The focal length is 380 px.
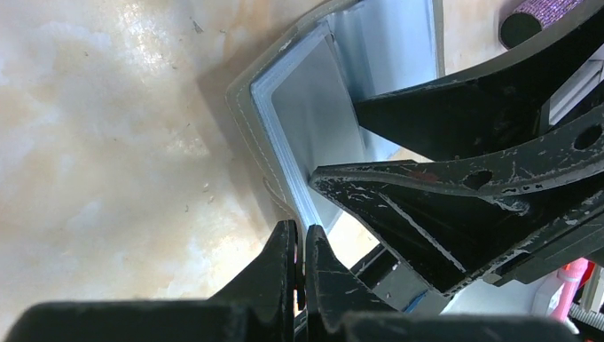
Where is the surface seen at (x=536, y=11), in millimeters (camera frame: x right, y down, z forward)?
(186, -127, 307)

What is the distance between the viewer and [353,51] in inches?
7.70

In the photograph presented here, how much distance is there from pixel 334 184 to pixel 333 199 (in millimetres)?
11

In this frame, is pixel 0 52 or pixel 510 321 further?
pixel 0 52

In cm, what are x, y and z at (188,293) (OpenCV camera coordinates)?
(-5.4, 5.9, 18.0)

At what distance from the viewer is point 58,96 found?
125mm

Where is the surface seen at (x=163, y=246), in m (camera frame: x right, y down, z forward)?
(-0.060, 0.033, 0.165)

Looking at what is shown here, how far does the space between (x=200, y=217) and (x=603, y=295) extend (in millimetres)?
1467

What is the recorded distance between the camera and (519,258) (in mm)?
148

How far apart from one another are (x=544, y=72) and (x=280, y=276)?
14.3cm

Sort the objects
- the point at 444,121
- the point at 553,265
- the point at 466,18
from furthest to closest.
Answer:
the point at 466,18, the point at 444,121, the point at 553,265

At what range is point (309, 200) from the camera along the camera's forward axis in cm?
19.4

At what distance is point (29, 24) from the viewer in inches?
4.54

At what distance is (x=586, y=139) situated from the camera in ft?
0.34

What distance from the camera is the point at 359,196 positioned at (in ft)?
0.56

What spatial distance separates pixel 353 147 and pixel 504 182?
0.10 meters

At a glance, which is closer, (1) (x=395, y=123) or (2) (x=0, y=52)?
(2) (x=0, y=52)

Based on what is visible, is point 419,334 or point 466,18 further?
point 466,18

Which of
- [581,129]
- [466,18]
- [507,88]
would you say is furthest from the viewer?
[466,18]

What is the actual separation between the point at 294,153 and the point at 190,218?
0.182 ft

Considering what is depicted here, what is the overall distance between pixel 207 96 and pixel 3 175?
3.02 inches

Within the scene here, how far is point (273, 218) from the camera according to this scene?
0.21m

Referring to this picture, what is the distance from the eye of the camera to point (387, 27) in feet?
0.67
